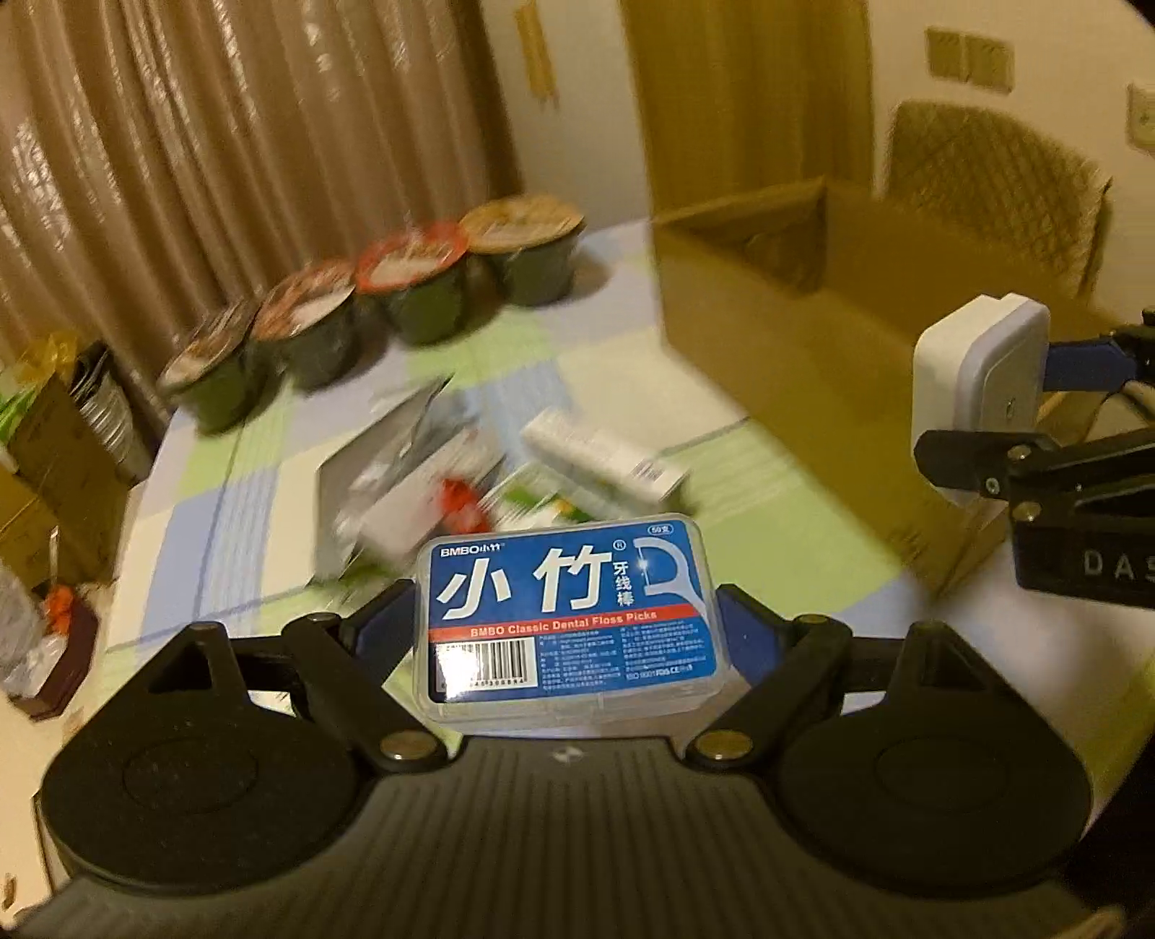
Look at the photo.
1. Within the frame, could more equal-width items be lined up side by side to the right of the cardboard box @ (824, 353) than to its left?
no
2. Cropping away the half of the image without the cardboard box @ (824, 353), which half would be kept, left or right?
right
